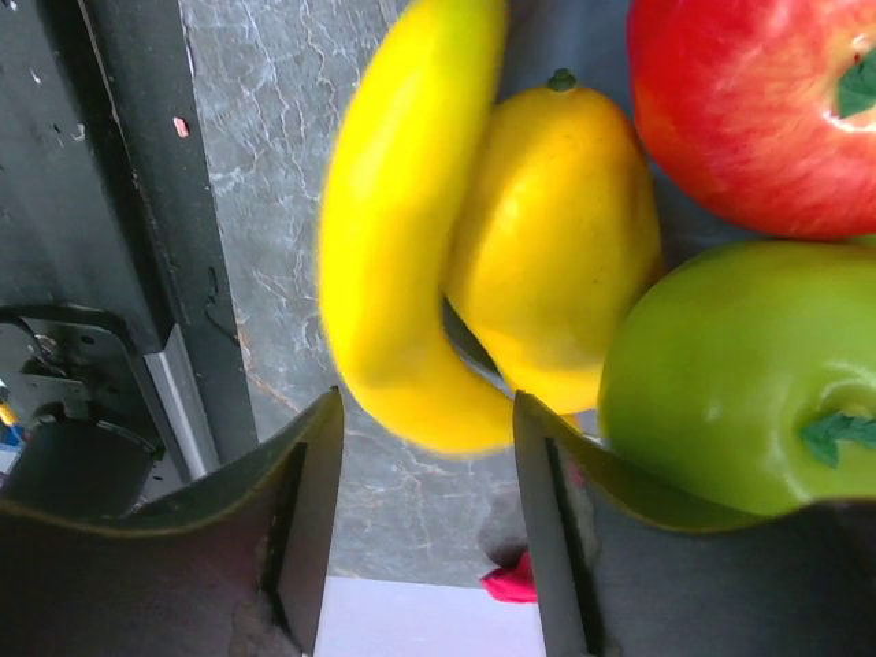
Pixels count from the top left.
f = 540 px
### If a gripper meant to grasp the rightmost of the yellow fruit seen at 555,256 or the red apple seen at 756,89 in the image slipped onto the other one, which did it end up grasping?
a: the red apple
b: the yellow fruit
b: the yellow fruit

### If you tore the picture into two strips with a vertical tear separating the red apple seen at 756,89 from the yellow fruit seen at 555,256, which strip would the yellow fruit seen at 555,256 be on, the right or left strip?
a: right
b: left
b: left

